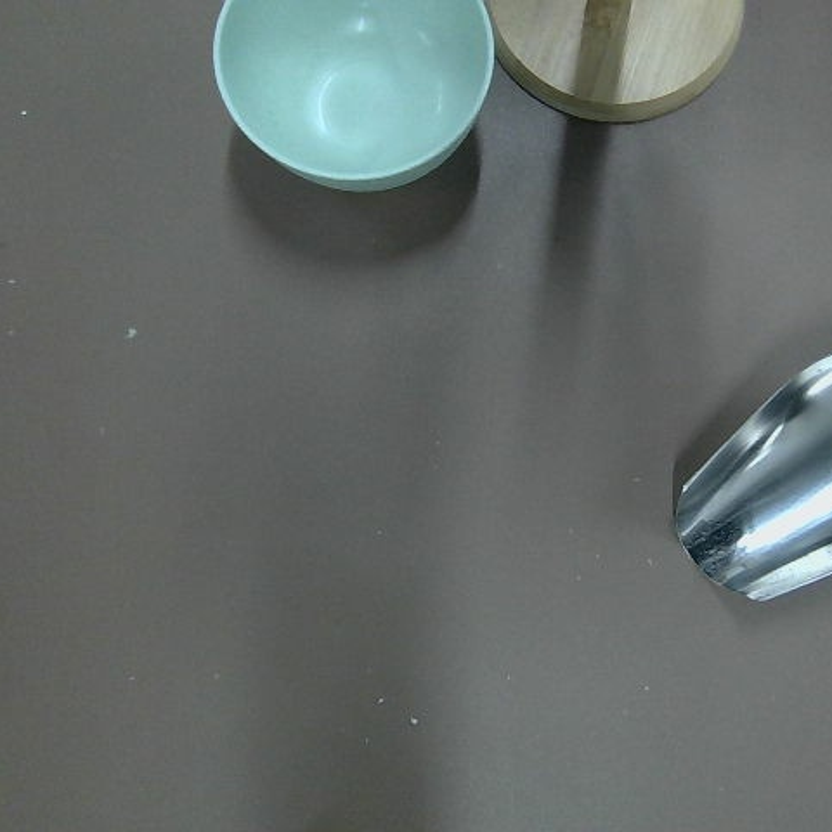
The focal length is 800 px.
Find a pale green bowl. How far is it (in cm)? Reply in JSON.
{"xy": [357, 94], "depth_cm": 43.1}
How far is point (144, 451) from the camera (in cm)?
41.1
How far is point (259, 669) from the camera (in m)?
0.399
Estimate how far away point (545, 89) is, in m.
0.440
